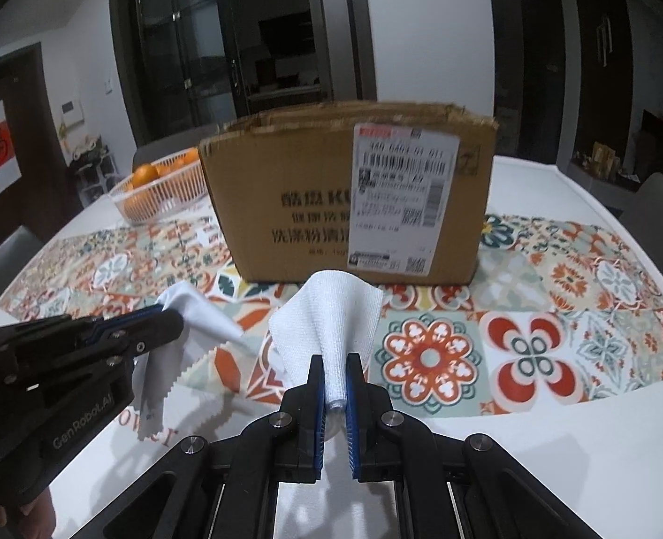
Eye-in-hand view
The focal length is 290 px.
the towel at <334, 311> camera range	13.7 centimetres.
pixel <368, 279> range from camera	26.5 centimetres.
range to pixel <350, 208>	22.0 centimetres.
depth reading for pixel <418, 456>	5.7 centimetres.
